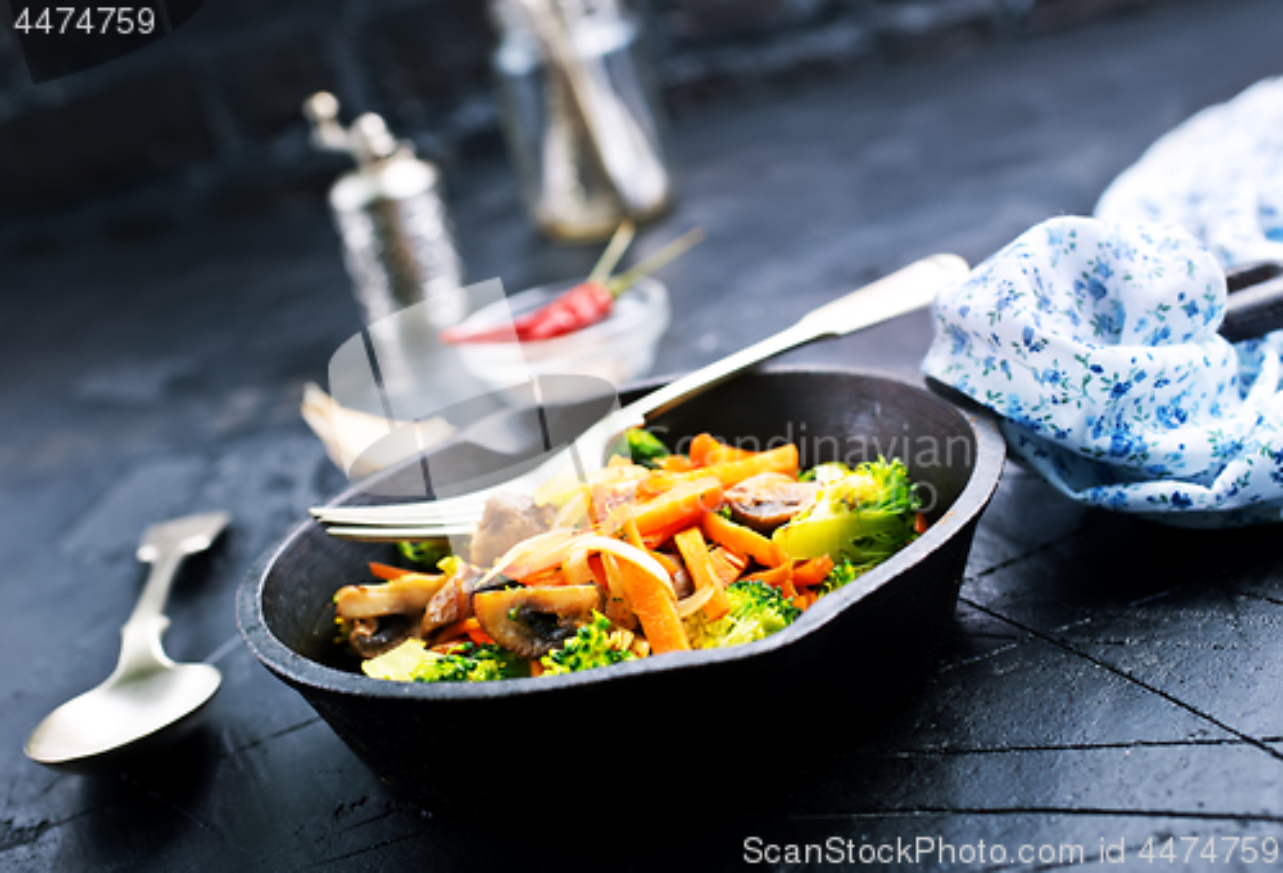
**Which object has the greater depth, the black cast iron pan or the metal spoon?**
the metal spoon

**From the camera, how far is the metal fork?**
about 47.4 cm

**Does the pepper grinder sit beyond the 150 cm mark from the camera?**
nope

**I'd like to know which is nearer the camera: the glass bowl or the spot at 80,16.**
the spot at 80,16

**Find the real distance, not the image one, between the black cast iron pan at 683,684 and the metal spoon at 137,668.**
about 19.9 cm

